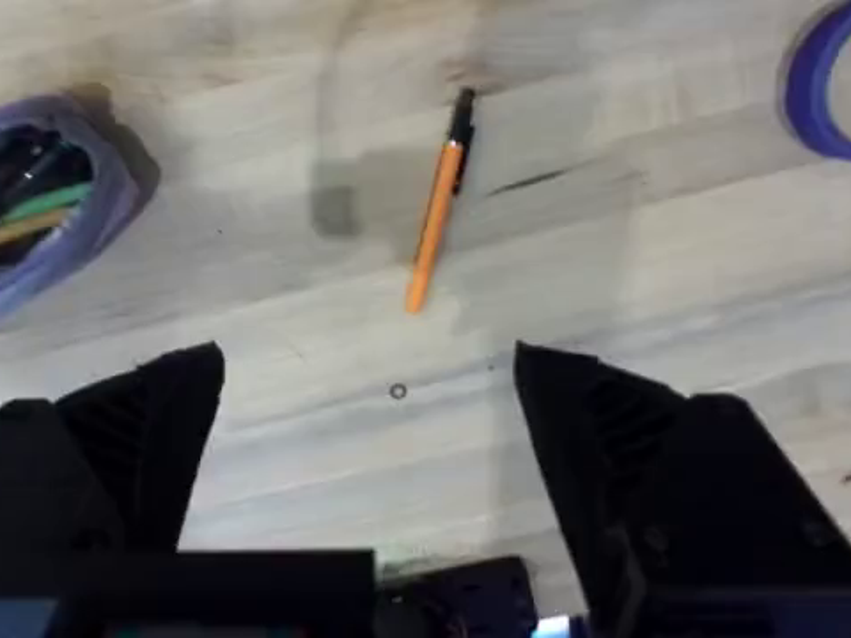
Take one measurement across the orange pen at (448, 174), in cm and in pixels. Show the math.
Physical size ~ 14.4 cm
Edges: (411, 313), (472, 89)
Size in pixels = sqrt((472 - 411)**2 + (313 - 89)**2) = 232 px
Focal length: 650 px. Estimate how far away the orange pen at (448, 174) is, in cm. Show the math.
Distance from the camera = focal length * physical size / size in pixels = 650 * 14.4 / 232 = 40.3 cm
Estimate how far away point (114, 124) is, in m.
0.41
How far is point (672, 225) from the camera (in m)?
0.41
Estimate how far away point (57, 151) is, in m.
0.38
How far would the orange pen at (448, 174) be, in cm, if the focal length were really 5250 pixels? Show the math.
Distance from the camera = focal length * physical size / size in pixels = 5250 * 14.4 / 232 = 325.9 cm
